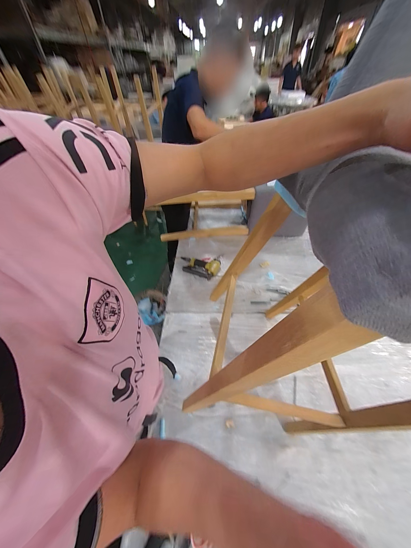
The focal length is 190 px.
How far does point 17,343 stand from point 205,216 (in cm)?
147.9

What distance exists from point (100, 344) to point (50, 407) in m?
0.066

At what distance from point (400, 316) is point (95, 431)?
0.304 m

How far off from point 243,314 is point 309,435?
0.479 metres

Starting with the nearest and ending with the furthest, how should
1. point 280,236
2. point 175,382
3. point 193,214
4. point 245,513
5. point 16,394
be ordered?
point 16,394
point 245,513
point 175,382
point 280,236
point 193,214

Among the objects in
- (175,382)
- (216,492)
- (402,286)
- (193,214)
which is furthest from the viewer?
(193,214)

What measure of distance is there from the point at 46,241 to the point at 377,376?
1057mm

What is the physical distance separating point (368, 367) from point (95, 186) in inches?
40.84

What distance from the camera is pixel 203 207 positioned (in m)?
1.571

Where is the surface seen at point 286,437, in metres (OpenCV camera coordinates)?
(0.263, 0.532, 0.631)

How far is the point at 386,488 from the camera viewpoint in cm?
54.1

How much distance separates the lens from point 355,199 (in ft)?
0.561

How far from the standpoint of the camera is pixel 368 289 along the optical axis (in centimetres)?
13.4

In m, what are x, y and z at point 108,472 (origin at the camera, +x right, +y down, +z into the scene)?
(-0.121, 0.247, 0.241)

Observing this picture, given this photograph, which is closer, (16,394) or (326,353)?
(16,394)

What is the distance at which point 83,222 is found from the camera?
197 mm

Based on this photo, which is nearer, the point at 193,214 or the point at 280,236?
the point at 280,236

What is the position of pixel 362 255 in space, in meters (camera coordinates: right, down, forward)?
(0.117, -0.014, 0.145)

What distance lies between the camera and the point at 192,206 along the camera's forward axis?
61.74 inches

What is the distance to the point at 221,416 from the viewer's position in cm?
67.0

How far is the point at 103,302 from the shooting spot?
0.223 meters

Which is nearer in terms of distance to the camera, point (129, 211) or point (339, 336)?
point (339, 336)

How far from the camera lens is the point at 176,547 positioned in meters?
0.481
